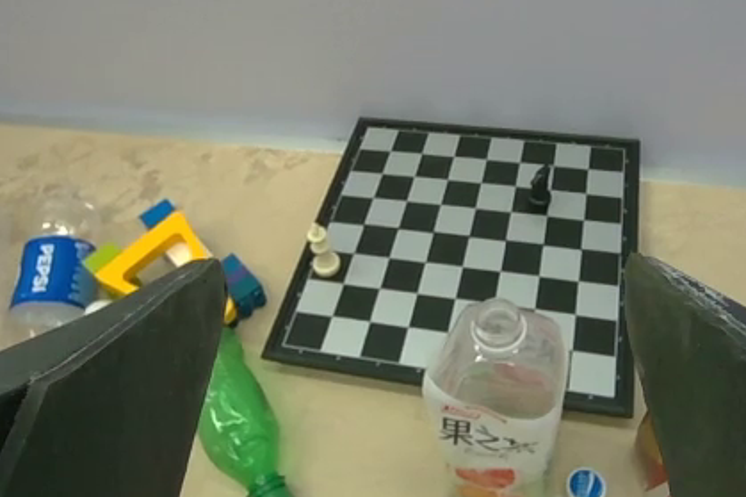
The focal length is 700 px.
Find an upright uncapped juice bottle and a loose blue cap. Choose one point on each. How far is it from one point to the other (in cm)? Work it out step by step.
Upright uncapped juice bottle: at (495, 410), depth ≈ 40.8 cm
Loose blue cap: at (586, 485), depth ≈ 52.7 cm
Offset in the image plane ≈ 12.5 cm
Depth offset = 52.7 - 40.8 = 11.9 cm
Straight-line distance = √(offset in the image plane² + depth offset²) = √(12.5² + 11.9²) = 17.3 cm
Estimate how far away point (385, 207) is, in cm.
71.8
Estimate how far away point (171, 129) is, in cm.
86.4
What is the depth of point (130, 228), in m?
0.76
